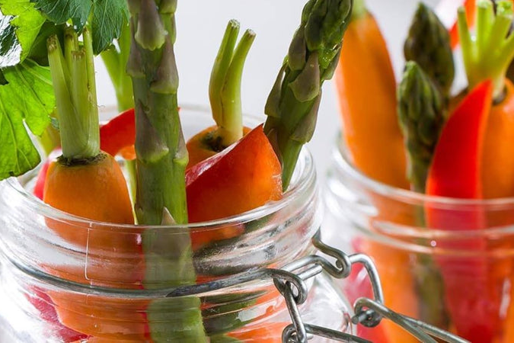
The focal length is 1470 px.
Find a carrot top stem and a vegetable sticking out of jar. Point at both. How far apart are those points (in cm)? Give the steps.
Carrot top stem: pixel (75, 94), depth ≈ 33.8 cm
Vegetable sticking out of jar: pixel (80, 142), depth ≈ 34.0 cm
Difference in the image plane ≈ 1.1 cm
Depth difference = 34.0 - 33.8 = 0.2 cm
Straight-line distance = √(difference in the image plane² + depth difference²) = √(1.1² + 0.2²) = 1.1 cm
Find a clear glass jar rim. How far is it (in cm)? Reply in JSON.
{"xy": [251, 215], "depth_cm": 34.5}
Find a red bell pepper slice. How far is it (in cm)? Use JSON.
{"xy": [118, 133], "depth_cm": 36.9}
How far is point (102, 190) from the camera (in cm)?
34.4
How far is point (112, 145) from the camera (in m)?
0.371
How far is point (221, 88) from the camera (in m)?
0.357
